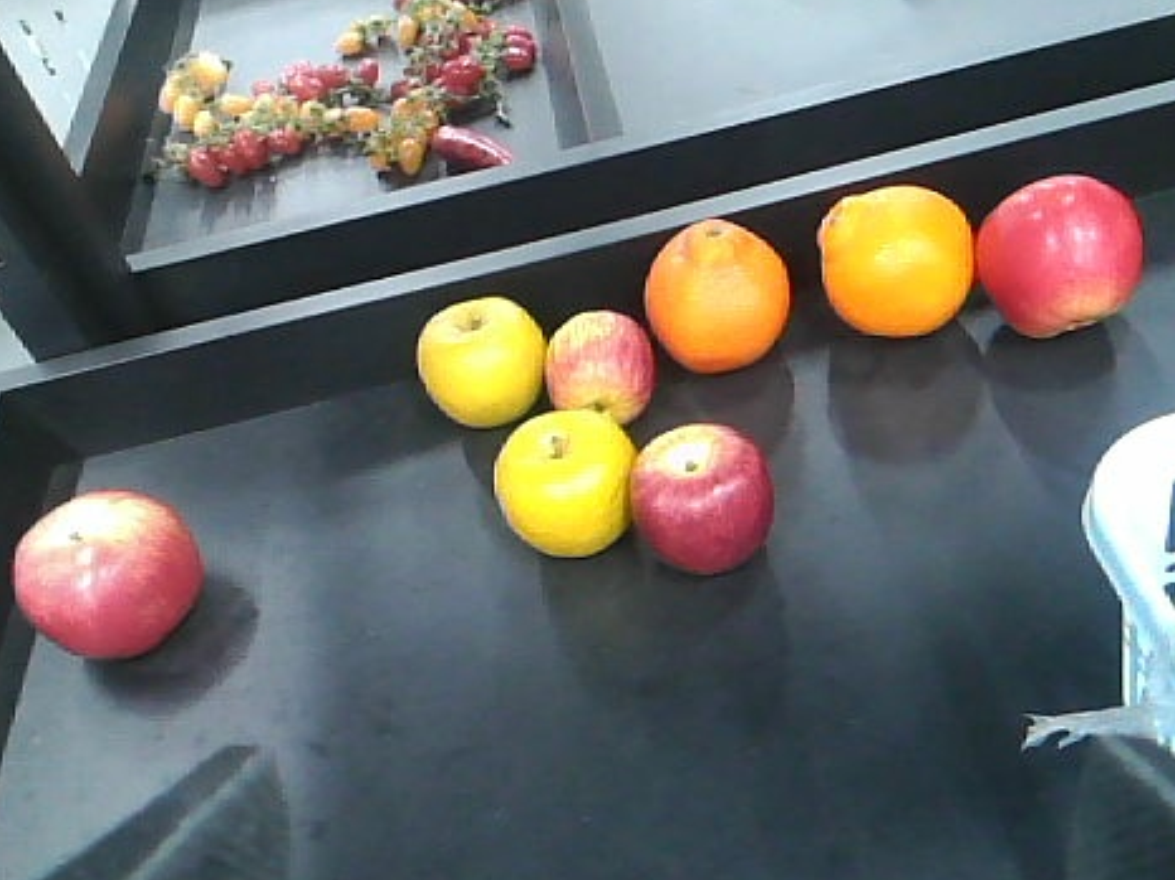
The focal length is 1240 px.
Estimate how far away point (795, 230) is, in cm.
80.9
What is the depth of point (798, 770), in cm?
58.5
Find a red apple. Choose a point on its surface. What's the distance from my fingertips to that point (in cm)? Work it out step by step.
Where the fingertips would meet: at (685, 827), depth ≈ 12.0 cm
Red apple: at (104, 566), depth ≈ 66.1 cm
Forward = object depth - fingertip depth = 66.1 - 12.0 = 54.1 cm
Right of the fingertips ≈ -30.4 cm
Down from the fingertips ≈ -0.4 cm
Total distance = √(forward² + right² + down²) = √(54.1² + (-30.4)² + (-0.4)²) = 62.1 cm
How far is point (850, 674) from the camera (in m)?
0.617
